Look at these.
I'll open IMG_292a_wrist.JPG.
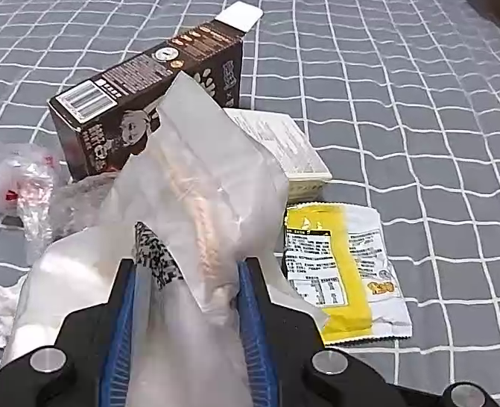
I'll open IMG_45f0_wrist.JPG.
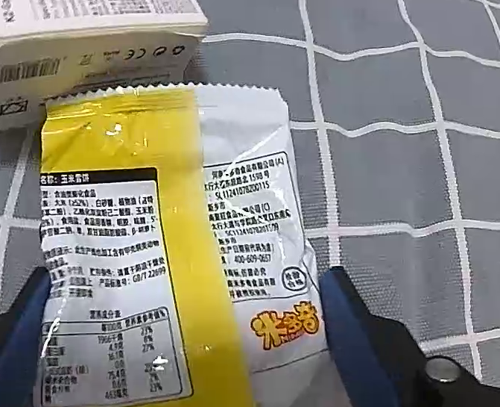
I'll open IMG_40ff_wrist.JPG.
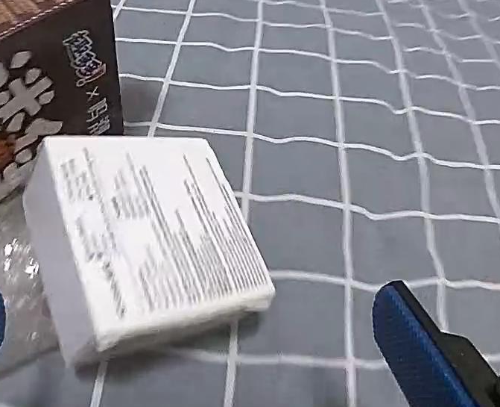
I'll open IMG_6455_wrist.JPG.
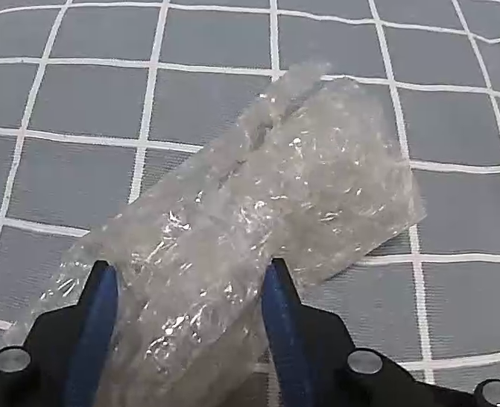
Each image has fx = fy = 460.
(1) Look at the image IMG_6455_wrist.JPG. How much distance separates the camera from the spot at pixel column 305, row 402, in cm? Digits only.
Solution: 7.5
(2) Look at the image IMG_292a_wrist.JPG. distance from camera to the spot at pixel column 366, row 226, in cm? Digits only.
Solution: 33.4
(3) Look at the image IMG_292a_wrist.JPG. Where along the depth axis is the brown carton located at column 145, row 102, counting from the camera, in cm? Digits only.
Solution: 30.2
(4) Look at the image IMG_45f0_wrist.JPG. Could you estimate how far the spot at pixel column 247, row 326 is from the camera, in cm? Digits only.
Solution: 10.3
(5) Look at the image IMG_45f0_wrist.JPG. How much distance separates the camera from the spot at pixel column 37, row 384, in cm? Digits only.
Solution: 9.0
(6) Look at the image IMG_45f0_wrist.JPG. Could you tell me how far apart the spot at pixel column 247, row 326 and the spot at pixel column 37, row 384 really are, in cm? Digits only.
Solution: 5.0
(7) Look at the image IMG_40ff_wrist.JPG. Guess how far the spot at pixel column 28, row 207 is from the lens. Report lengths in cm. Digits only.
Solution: 15.6
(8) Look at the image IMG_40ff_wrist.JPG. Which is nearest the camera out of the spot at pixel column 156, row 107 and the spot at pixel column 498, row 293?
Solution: spot at pixel column 498, row 293
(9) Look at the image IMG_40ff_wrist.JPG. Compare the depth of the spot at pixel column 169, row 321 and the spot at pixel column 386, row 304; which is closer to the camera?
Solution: spot at pixel column 386, row 304
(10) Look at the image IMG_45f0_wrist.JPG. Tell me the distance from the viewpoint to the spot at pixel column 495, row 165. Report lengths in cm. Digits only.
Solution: 15.2
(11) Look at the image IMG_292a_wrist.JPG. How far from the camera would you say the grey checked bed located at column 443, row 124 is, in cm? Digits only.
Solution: 43.9
